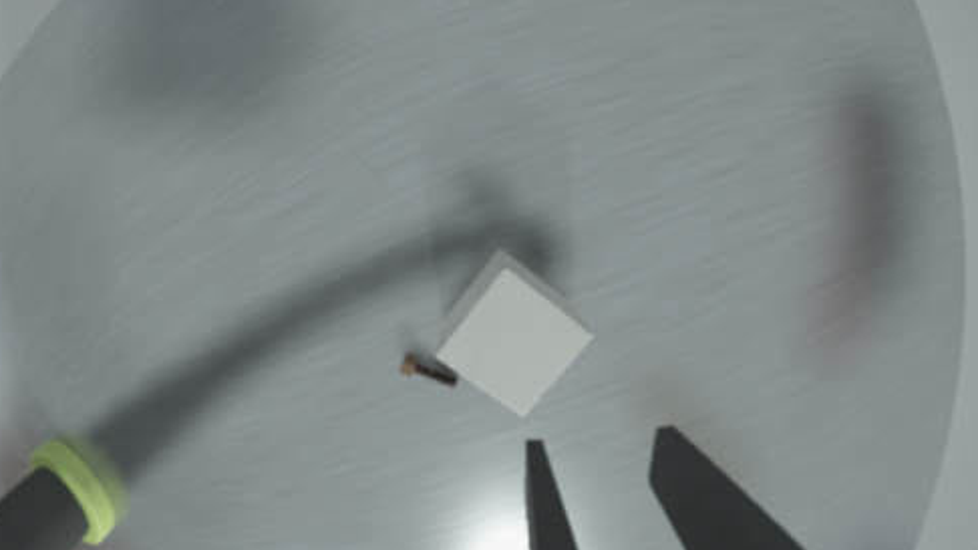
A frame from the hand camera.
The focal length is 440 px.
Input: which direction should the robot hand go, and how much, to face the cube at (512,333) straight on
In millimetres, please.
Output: 14 millimeters to the left, 13 millimeters up
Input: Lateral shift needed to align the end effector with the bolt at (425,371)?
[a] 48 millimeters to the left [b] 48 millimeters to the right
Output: a
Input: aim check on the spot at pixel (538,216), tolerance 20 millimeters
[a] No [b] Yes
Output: a
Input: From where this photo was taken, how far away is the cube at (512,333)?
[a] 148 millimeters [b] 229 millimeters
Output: a
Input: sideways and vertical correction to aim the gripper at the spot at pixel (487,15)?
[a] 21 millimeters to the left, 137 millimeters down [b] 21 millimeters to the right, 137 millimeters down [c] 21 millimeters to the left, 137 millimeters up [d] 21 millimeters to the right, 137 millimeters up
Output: c
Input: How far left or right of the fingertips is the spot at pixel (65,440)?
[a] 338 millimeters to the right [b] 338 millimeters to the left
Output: b
